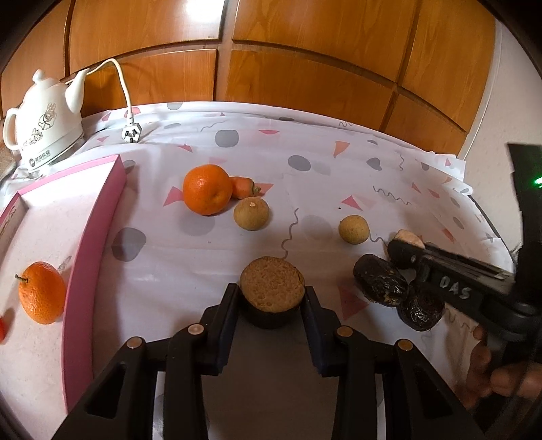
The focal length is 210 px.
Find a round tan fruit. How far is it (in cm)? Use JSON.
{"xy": [353, 229], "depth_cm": 16.5}
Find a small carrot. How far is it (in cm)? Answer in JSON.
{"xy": [243, 187], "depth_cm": 17.5}
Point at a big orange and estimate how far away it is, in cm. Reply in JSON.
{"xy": [207, 190], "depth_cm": 14.5}
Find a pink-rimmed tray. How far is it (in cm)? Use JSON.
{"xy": [91, 237], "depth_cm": 9.9}
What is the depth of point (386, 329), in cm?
11.8
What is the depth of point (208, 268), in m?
0.13
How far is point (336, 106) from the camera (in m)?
0.36
